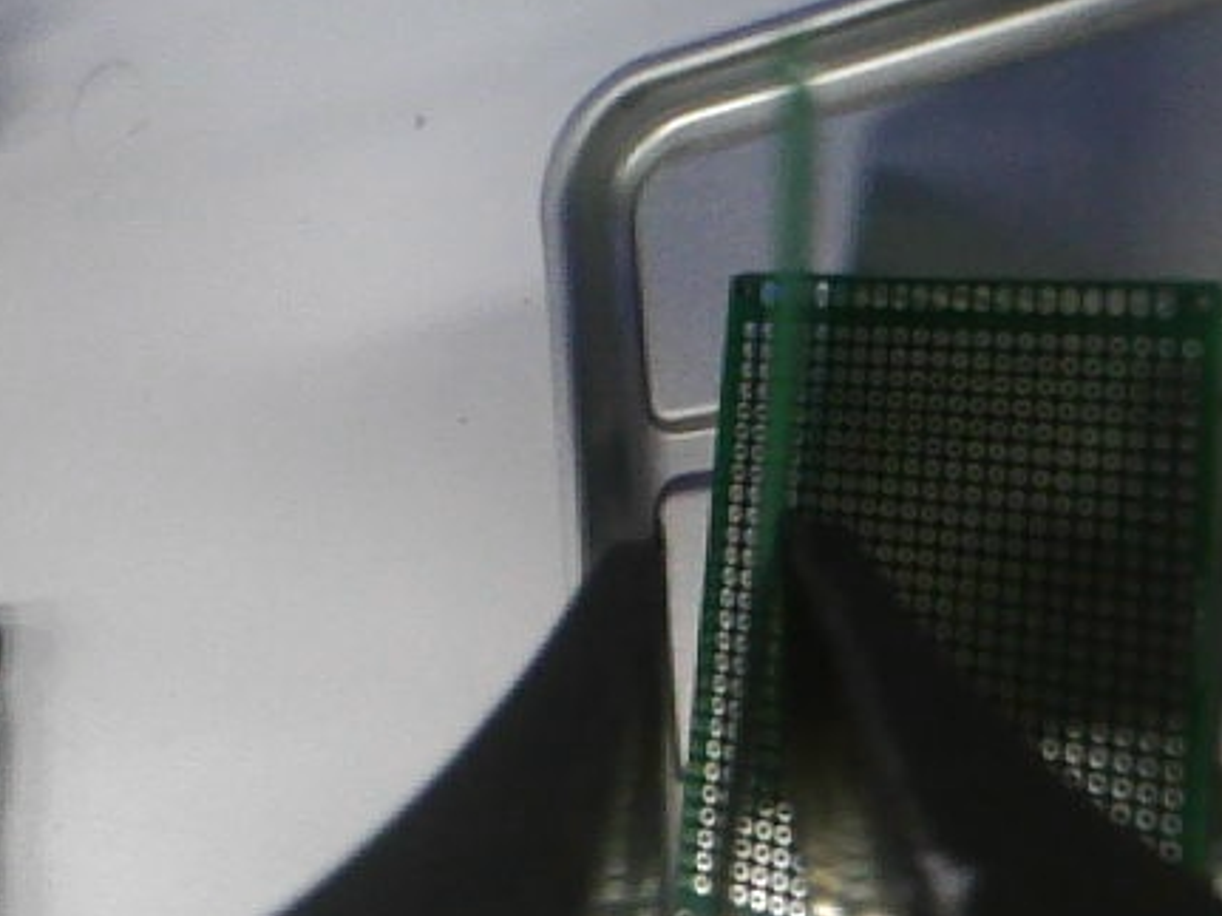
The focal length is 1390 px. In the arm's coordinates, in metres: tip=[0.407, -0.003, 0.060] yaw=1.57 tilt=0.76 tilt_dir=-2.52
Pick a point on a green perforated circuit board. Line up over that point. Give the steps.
Green perforated circuit board: at (1010, 438)
Spot straight below the gripper: (946, 625)
Error right in the picture ≈ 0.010 m
Error up in the picture ≈ 0.021 m
Picture right, in the arm's axes = (cos(yaw), sin(yaw)) = (cos(1.57), sin(1.57)) = (0.001, 1.000)
Picture up, in the arm's axes = (-sin(yaw), cos(yaw)) = (-1.000, 0.001)
Move = error right · picture right + error up · picture up = 0.010 · (0.001, 1.000) + 0.021 · (-1.000, 0.001) = (-0.021, 0.010) m
Goal = tip + move = (0.407, -0.003) + (-0.021, 0.010) = (0.386, 0.007) m
Distance to move = √((-0.021)² + 0.010²) = 0.023 m
Lined up to begin with (within 0.02 m)? 0.023 ≥ 0.02, so no
